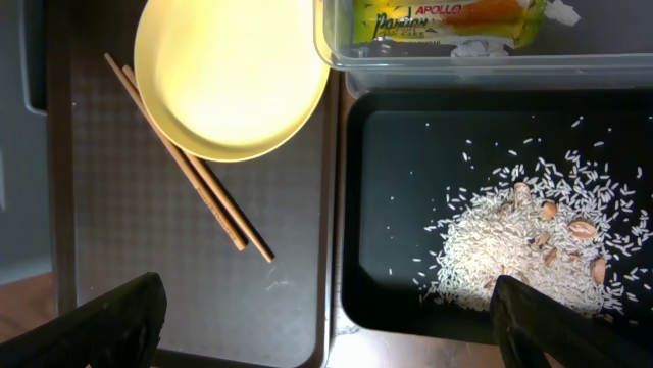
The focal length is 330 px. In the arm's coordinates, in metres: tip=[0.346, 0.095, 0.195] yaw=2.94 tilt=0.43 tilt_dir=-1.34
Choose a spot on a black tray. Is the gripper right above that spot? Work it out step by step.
Black tray: pixel (409, 204)
Going straight down, the gripper lands at: (367, 212)
Gap right in the picture ≈ 0.036 m
Gap up in the picture ≈ 0.007 m
Picture right, in the arm's axes = (cos(yaw), sin(yaw)) = (cos(2.94), sin(2.94)) = (-0.980, 0.200)
Picture up, in the arm's axes = (-sin(yaw), cos(yaw)) = (-0.200, -0.980)
Move = gap right * picture right + gap up * picture up = 0.036 * (-0.980, 0.200) + 0.007 * (-0.200, -0.980) = (-0.037, 0.000) m
Target = tip + move = (0.346, 0.095) + (-0.037, 0.000) = (0.309, 0.095) m
Distance to move = sqrt((-0.037)^2 + 0.000^2) = 0.037 m
Lined up (within 0.02 m)? 0.037 >= 0.02, so no
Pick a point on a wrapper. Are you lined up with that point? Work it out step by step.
Wrapper: pixel (444, 20)
Going straight down, the gripper lands at: (367, 212)
Gap right in the picture ≈ 0.060 m
Gap up in the picture ≈ 0.152 m
Picture right, in the arm's axes = (cos(yaw), sin(yaw)) = (cos(2.94), sin(2.94)) = (-0.980, 0.200)
Picture up, in the arm's axes = (-sin(yaw), cos(yaw)) = (-0.200, -0.980)
Move = gap right * picture right + gap up * picture up = 0.060 * (-0.980, 0.200) + 0.152 * (-0.200, -0.980) = (-0.089, -0.137) m
Target = tip + move = (0.346, 0.095) + (-0.089, -0.137) = (0.257, -0.042) m
Distance to move = sqrt((-0.089)^2 + (-0.137)^2) = 0.163 m
Lined up (within 0.02 m)? 0.163 >= 0.02, so no
